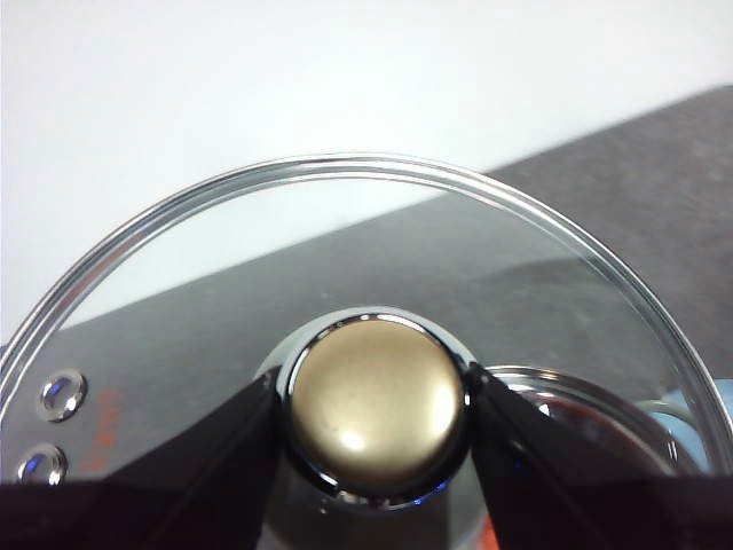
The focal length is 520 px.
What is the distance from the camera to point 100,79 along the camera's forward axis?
0.597 metres

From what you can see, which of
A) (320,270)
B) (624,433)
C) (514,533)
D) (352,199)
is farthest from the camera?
(352,199)

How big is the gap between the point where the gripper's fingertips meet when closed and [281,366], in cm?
2.5

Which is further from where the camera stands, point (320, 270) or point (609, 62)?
point (609, 62)

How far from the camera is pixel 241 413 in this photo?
103mm

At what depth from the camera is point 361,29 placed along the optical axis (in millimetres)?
670

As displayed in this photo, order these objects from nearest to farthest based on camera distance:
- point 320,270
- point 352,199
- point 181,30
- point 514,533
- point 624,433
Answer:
1. point 514,533
2. point 624,433
3. point 181,30
4. point 320,270
5. point 352,199

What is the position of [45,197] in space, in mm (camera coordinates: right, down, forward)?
(-408, -97, 647)

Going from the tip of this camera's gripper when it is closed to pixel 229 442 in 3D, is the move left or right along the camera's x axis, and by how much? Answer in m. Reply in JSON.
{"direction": "left", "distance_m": 0.025}

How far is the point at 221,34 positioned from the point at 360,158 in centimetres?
49.4

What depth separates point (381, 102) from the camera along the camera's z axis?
73.9 cm

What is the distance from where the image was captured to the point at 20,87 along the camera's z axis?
1.872ft

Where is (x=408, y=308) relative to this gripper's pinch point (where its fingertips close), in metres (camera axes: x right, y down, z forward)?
(0.043, 0.016, 0.542)

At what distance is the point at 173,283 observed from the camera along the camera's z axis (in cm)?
78.9

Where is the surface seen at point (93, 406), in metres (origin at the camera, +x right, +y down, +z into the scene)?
(-0.346, 0.161, 0.643)

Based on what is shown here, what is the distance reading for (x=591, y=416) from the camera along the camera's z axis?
30.9 centimetres

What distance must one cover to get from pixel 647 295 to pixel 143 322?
707 mm

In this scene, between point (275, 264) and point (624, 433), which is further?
point (275, 264)

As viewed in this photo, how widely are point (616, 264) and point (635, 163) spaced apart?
751 mm

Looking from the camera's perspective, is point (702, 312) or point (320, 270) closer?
point (702, 312)

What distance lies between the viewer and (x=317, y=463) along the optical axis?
0.103 meters

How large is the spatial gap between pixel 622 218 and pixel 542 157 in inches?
7.94

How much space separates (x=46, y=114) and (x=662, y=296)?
2.465ft

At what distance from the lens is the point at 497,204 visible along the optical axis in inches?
8.20

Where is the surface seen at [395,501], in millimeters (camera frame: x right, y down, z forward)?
(4, 44, 102)

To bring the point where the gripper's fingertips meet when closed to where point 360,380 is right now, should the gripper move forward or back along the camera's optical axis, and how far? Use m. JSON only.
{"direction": "back", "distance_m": 0.024}
